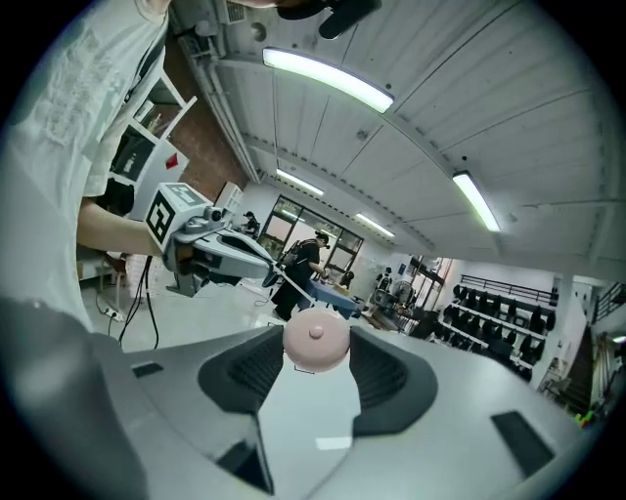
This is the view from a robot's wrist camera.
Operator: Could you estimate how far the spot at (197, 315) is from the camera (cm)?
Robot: Approximately 132.6 centimetres
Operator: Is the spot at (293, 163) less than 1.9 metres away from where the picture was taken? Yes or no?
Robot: No
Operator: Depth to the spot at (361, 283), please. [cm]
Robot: Approximately 505.9 centimetres
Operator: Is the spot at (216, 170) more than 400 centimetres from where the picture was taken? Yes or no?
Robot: No
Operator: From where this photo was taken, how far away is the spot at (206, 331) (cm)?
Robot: Approximately 123.4 centimetres
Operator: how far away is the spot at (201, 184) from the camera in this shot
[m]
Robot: Approximately 2.357 metres
